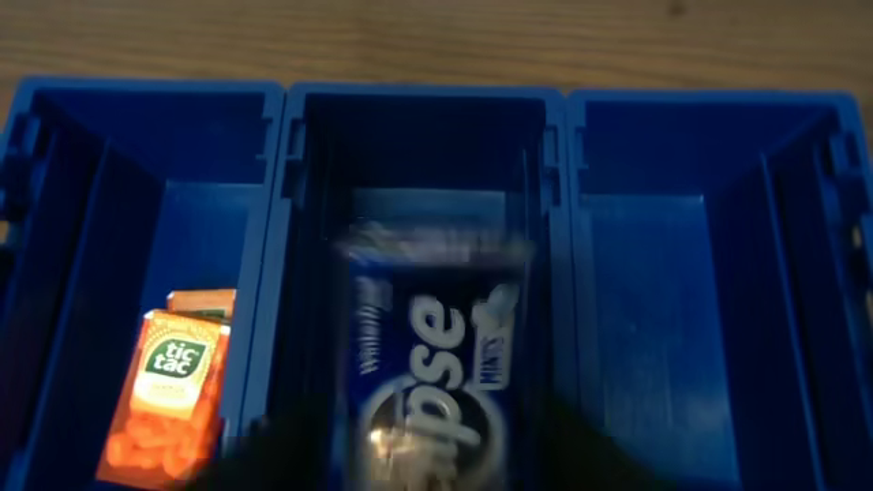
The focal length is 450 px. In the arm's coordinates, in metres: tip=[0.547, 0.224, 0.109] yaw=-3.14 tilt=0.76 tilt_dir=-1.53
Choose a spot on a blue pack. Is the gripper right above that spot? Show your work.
Blue pack: at (430, 368)
Going straight down, the gripper lands at: (435, 386)
Error right in the picture ~ -0.001 m
Error up in the picture ~ 0.004 m
Picture right, in the arm's axes = (cos(yaw), sin(yaw)) = (cos(-3.14), sin(-3.14)) = (-1.000, -0.002)
Picture up, in the arm's axes = (-sin(yaw), cos(yaw)) = (0.002, -1.000)
Move = error right * picture right + error up * picture up = -0.001 * (-1.000, -0.002) + 0.004 * (0.002, -1.000) = (0.001, -0.004) m
Target = tip + move = (0.547, 0.224) + (0.001, -0.004) = (0.548, 0.220) m
Distance to move = sqrt(0.001**2 + (-0.004)**2) = 0.004 m
Lined up (within 0.02 m)? 0.004 < 0.02, so yes
